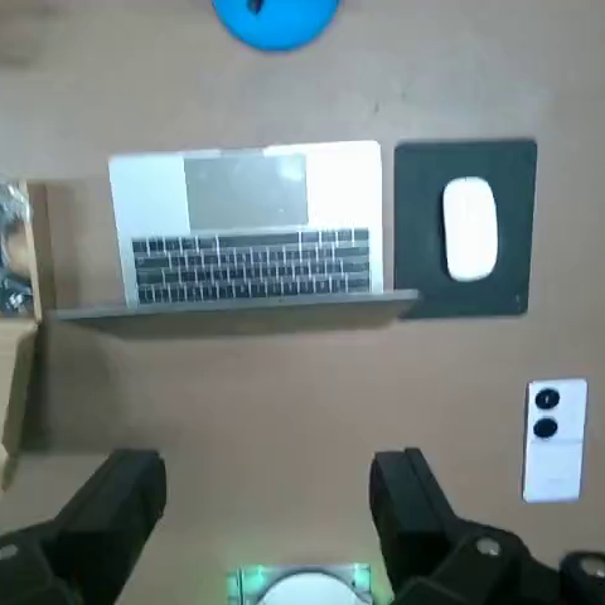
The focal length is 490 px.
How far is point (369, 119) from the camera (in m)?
0.544
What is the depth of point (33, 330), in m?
0.548
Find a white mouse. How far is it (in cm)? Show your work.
Location: (468, 201)
Opposite edges: (467, 178), (474, 280)
Size in the image = √((474 - 467)² + (280 - 178)²) = 102 px
Physical size ≈ 11.6 cm
Depth = focal length · physical size / size in the image = 490 · 11.6 / 102 = 55.7 cm
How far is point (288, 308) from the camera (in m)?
0.405
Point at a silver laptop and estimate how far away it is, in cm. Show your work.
Location: (280, 221)
Opposite edges: (118, 231), (381, 216)
Size in the image = √((381 - 118)² + (231 - 216)²) = 263 px
Physical size ≈ 30.4 cm
Depth = focal length · physical size / size in the image = 490 · 30.4 / 263 = 56.6 cm
